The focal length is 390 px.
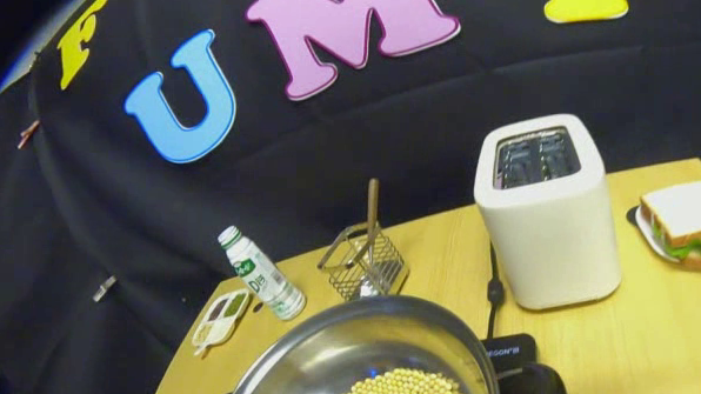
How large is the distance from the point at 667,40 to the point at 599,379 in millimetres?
724

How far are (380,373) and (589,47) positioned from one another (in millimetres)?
705

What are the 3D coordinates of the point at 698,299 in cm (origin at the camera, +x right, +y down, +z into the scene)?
(32.7, 9.8, 23.4)

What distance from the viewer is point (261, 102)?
2.750 ft

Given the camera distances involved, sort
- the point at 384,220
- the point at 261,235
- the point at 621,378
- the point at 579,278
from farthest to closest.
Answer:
1. the point at 261,235
2. the point at 384,220
3. the point at 579,278
4. the point at 621,378

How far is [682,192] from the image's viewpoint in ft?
1.05

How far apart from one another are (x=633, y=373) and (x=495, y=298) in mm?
193

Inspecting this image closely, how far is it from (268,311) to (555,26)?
32.69 inches

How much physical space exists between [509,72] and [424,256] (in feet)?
1.40

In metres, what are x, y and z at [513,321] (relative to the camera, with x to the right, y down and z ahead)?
(0.175, 0.154, 0.362)

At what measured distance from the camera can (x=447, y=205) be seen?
0.82 metres

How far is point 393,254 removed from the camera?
0.56 meters

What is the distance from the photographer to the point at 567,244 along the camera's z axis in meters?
0.29

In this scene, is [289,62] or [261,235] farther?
[261,235]

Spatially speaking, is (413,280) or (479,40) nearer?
(413,280)

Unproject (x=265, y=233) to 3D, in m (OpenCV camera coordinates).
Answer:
(-0.228, 0.095, 0.983)

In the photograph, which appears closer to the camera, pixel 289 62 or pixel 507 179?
pixel 507 179

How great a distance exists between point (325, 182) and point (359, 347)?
0.62 metres

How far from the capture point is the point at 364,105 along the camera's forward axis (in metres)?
0.77

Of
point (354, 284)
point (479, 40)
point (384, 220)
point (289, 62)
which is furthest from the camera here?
point (384, 220)

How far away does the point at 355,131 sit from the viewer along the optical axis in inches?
31.62

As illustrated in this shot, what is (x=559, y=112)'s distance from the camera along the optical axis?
0.65 meters

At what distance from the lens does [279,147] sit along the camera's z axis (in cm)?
87.5
